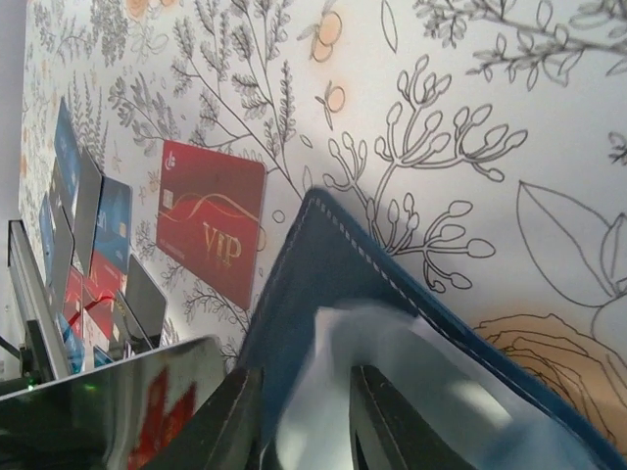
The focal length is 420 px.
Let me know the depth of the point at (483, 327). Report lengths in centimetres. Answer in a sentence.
The range from the camera to the point at (483, 327) is 8.9 centimetres.
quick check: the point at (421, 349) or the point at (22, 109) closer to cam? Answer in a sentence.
Comparing the point at (421, 349) with the point at (22, 109), the nearer to the camera is the point at (421, 349).
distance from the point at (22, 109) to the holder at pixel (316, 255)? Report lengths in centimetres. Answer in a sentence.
A string stretched from the point at (22, 109) to the holder at pixel (316, 255) would measure 58.9 centimetres.
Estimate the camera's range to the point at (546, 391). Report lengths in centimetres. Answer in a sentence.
The point at (546, 391) is at a depth of 7.9 centimetres.
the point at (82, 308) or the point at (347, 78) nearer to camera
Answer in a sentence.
In this photo, of the point at (82, 308) and the point at (347, 78), the one closer to the camera is the point at (347, 78).
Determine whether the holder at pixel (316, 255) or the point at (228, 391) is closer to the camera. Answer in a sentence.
Checking the holder at pixel (316, 255) against the point at (228, 391), the one with less depth is the point at (228, 391).
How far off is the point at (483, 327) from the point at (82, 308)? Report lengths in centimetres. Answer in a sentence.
The distance of the point at (82, 308) from the point at (483, 327) is about 32.4 centimetres.
